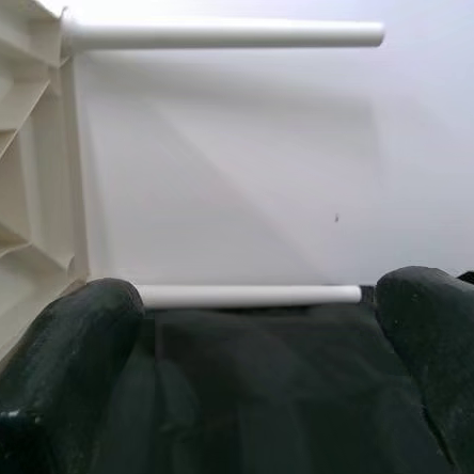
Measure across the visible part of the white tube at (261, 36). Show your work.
Actual size ≈ 32.3 cm
Edges: (65, 35), (383, 38)
Size in pixels = √((383 − 65)² + (38 − 35)²) = 318 px
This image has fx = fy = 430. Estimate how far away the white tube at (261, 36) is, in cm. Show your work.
Depth = focal length × actual size ÷ size in pixels = 430 × 32.3 ÷ 318 = 43.7 cm
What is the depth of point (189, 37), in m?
0.420
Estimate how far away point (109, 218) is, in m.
0.584
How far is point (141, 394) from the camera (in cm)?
35.8
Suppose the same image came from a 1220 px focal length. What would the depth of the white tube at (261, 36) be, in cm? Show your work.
Depth = focal length × actual size ÷ size in pixels = 1220 × 32.3 ÷ 318 = 123.9 cm
